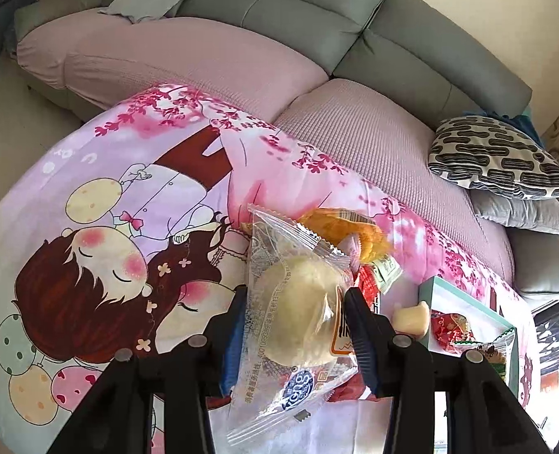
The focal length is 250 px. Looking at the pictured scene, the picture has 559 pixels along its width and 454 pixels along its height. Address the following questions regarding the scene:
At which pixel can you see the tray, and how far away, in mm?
(474, 308), 303 mm

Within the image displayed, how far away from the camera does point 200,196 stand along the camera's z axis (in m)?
0.263

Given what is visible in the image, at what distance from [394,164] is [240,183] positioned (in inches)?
12.86

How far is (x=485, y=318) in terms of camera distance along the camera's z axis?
306 mm

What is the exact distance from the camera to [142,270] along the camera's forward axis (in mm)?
209

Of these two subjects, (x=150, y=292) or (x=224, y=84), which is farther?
(x=224, y=84)

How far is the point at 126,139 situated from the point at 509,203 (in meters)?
0.789

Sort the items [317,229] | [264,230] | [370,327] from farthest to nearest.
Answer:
[317,229]
[264,230]
[370,327]

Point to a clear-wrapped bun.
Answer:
(298,308)

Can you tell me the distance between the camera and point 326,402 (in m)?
0.194

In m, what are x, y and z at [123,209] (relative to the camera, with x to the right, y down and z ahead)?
(-0.158, -0.018, 0.220)

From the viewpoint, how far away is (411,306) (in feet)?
0.938

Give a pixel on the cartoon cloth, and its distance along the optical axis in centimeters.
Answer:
[92, 234], 19.7 centimeters

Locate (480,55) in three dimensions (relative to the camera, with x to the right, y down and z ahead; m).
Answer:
(0.758, -0.676, 0.566)

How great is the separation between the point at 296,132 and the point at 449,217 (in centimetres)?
35.6

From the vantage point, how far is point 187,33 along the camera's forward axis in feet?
1.874

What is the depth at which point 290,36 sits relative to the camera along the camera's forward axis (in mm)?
721

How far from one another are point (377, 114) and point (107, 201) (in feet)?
2.068

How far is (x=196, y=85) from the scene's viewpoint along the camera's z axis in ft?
1.422

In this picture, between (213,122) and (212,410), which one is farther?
(213,122)
